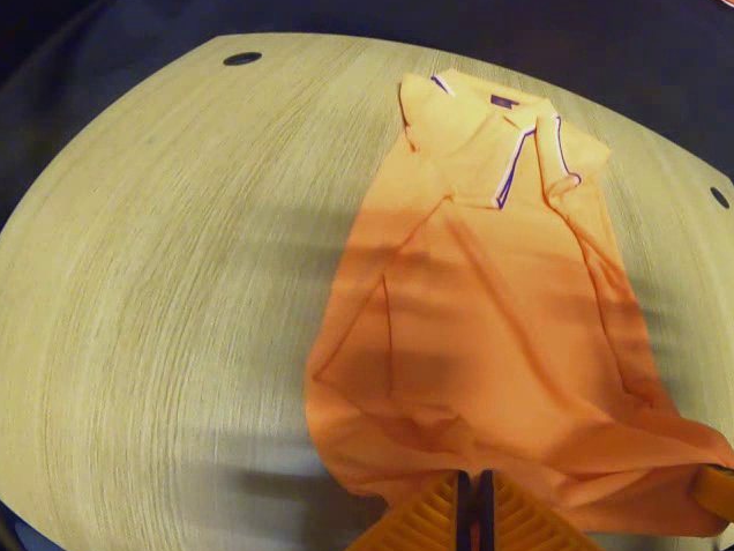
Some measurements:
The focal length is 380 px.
What's the extra depth of pixel column 405, row 289 beyond pixel column 389, row 530?
0.152 m

In terms of distance to the camera, which is greater: pixel column 417, row 108 or the orange polo shirt at column 489, row 352?
pixel column 417, row 108

what depth is pixel column 421, row 203 at
0.280 m

